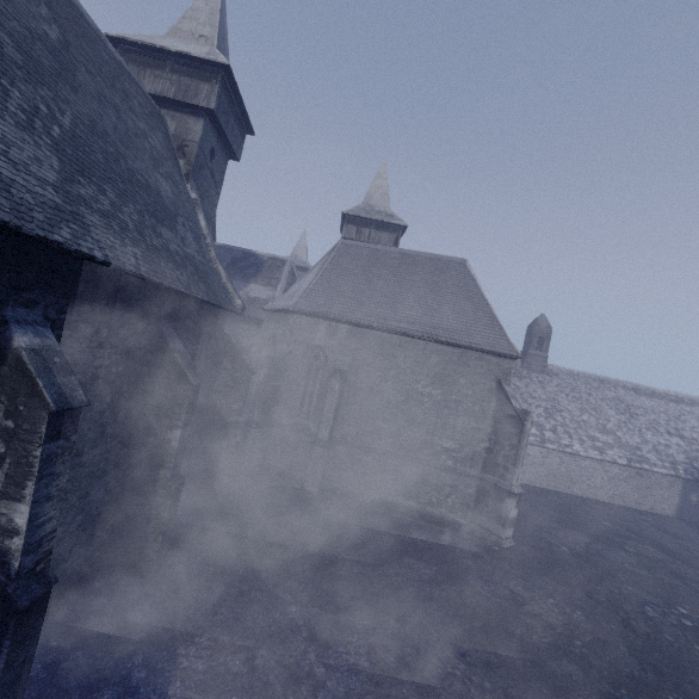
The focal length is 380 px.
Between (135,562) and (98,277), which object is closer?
(98,277)

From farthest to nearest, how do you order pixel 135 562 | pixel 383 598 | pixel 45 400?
1. pixel 383 598
2. pixel 135 562
3. pixel 45 400

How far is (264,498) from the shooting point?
15.2 meters

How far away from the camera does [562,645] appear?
410 inches

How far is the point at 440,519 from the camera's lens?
16.2 metres

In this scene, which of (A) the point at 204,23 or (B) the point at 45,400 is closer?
(B) the point at 45,400

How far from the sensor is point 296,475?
677 inches

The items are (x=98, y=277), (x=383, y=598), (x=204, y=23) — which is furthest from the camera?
(x=204, y=23)

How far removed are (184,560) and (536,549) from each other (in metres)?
13.9

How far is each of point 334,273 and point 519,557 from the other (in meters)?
14.5

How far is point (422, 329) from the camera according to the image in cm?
1687

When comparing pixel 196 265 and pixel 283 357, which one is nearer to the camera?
pixel 196 265

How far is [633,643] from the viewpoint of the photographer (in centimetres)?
1128

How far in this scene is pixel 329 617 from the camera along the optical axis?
368 inches

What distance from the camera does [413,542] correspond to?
14380 millimetres

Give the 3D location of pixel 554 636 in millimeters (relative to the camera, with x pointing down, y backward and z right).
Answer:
(7752, -10725, 5518)

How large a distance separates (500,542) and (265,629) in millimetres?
10039

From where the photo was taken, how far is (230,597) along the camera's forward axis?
9228mm

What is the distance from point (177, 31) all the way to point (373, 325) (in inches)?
544

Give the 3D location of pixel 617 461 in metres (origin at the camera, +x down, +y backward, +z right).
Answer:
(7.74, -27.46, 18.65)

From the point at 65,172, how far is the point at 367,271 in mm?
14370

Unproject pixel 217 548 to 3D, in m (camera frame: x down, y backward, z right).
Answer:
(5.72, -11.08, -3.83)

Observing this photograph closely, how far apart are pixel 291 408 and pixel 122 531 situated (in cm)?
915
